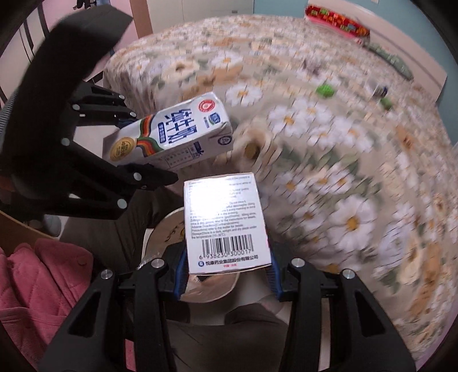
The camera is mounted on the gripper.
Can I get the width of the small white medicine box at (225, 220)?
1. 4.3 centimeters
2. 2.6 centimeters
1. 4.3 centimeters
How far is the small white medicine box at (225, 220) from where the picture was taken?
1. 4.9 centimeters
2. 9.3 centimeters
2. 9.3 centimeters
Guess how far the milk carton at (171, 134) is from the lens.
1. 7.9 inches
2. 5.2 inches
2. 5.2 inches
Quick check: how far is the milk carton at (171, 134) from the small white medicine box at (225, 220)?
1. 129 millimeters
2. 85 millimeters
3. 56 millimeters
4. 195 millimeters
2. 85 millimeters
